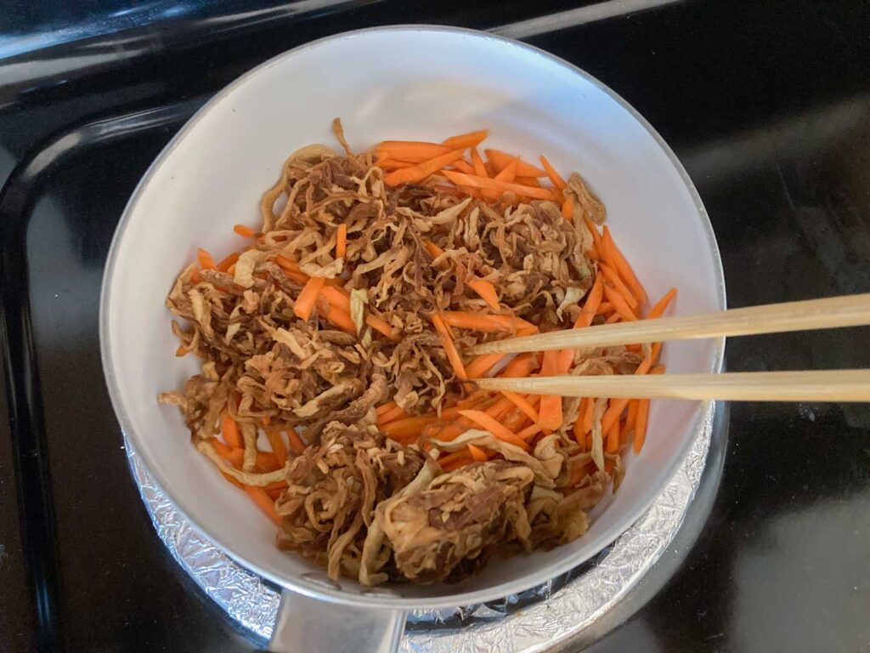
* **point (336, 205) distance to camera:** 30 cm
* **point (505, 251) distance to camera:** 30 cm
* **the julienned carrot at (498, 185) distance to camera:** 31 cm
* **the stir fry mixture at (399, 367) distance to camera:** 29 cm
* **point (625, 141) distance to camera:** 29 cm
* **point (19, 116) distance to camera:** 34 cm
